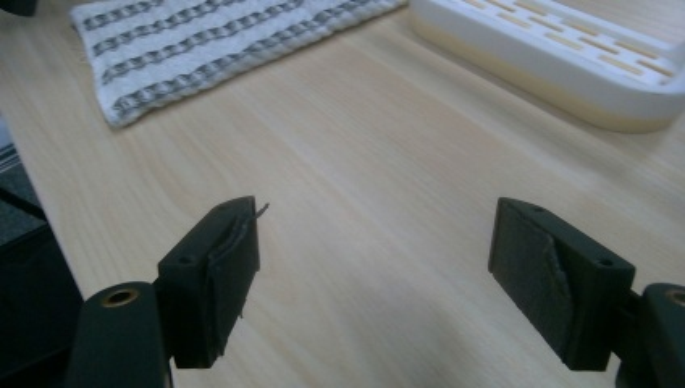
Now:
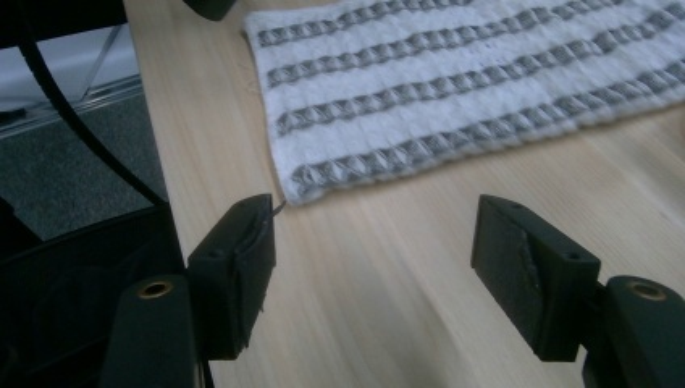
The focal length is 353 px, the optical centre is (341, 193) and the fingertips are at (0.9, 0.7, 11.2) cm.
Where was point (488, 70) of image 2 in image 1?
[269, 9]
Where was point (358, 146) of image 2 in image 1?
[164, 76]
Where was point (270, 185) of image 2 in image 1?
[100, 119]
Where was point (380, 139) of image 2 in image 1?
[182, 69]
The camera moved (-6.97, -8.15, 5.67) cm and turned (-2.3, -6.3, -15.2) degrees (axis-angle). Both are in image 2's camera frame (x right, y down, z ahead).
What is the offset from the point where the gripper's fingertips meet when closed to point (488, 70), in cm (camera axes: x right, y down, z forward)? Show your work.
In image 1: (269, 9)
Lens distortion: small
Without the rotation = (269, 9) rotated by (2.3, 6.3, 15.2) degrees = (360, -15)
Shift in x = 360 − 488 = -128 px
Pixels from centre = 360 − 341 = 19 px
Depth = (focal length × move right − pixels from centre × move ahead) / shift = (353 × (-6.97) − 19 × 5.67) / (-128) = (-2460.41 − 107.73) / (-128) = -2568.14 / (-128) = 20.1 cm
Right of the camera = (x − centre x) × depth / focal length = (488 − 341) × 20.1 / 353 = 8.4 cm
Down from the camera = (y − centre y) × depth / focal length = (70 − 193) × 20.1 / 353 = -7.0 cm
From the fingertips = (right, down, depth) − fingertips = (8.4, -7.0, 20.1) − (0.9, 0.7, 11.2) = (7.5, -7.7, 8.9) cm
Would closing now pinch that exact spot? no
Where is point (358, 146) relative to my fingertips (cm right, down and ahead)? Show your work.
In image 1: (164, 76)
Lens distortion: small
Without the rotation = (164, 76) rotated by (2.3, 6.3, 15.2) degrees = (244, 29)
Shift in y = 29 − 146 = -117 px
Pixels from centre = 29 − 193 = -164 px
Depth = (focal length × move down − pixels from centre × move ahead) / shift = (353 × (-8.15) − (-164) × 5.67) / (-117) = (-2876.95 − (-929.88)) / (-117) = -1947.07 / (-117) = 16.6 cm
Right of the camera = (x − centre x) × depth / focal length = (358 − 341) × 16.6 / 353 = 0.8 cm
Down from the camera = (y − centre y) × depth / focal length = (146 − 193) × 16.6 / 353 = -2.2 cm
From the fingertips = (right, down, depth) − fingertips = (0.8, -2.2, 16.6) − (0.9, 0.7, 11.2) = (-0.1, -2.9, 5.4) cm
Would closing now pinch that exact spot? no
